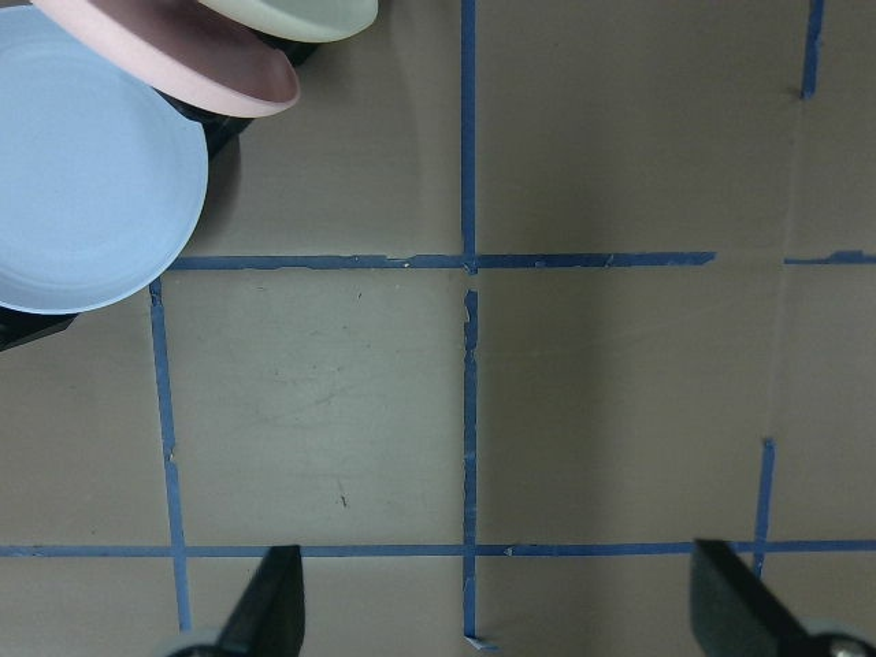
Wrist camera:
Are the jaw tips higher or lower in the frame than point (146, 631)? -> Higher.
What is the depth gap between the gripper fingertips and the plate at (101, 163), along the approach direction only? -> ~30.1 cm.
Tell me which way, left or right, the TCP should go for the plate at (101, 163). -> Left.
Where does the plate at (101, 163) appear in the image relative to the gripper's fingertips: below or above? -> Above.
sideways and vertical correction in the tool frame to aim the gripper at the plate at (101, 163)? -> 25.4 cm to the left, 14.2 cm up.
